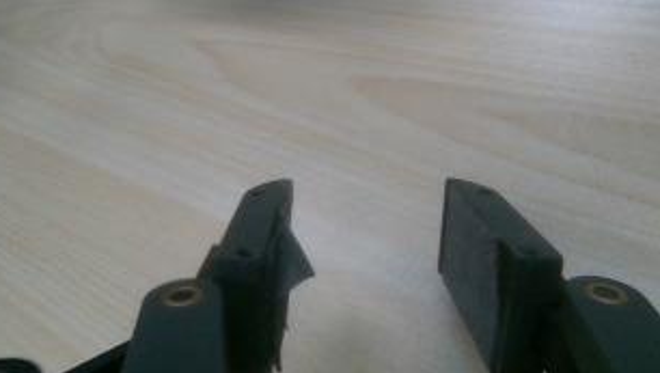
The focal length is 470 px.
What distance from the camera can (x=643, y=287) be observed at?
0.10 metres

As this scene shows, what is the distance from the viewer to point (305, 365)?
0.12m

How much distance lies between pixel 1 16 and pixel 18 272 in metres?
0.20

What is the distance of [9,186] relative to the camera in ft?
0.63

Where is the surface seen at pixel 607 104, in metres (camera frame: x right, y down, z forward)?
(0.076, -0.023, 0.129)

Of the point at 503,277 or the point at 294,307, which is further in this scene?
the point at 294,307

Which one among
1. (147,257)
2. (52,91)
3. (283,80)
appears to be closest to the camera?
(147,257)

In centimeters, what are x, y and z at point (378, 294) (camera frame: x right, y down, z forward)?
(1.2, 2.7, 11.9)

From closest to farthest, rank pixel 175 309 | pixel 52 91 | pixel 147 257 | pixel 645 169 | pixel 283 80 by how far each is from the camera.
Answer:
pixel 175 309 < pixel 645 169 < pixel 147 257 < pixel 283 80 < pixel 52 91

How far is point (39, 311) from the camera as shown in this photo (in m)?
0.15

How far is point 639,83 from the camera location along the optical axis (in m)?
0.13

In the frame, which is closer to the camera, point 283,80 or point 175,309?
point 175,309

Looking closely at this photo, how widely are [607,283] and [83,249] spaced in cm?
15.4

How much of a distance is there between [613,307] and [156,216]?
5.28 inches

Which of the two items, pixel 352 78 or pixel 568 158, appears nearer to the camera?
pixel 568 158

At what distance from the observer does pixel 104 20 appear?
0.788ft

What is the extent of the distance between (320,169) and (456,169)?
0.04 m

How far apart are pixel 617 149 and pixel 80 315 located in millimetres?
161

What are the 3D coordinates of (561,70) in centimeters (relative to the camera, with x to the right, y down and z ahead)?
(6.9, -3.5, 14.0)

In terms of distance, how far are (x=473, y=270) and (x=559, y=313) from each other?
0.054ft

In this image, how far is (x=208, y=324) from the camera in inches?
2.39

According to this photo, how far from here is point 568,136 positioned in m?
0.13

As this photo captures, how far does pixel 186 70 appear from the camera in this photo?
197 millimetres
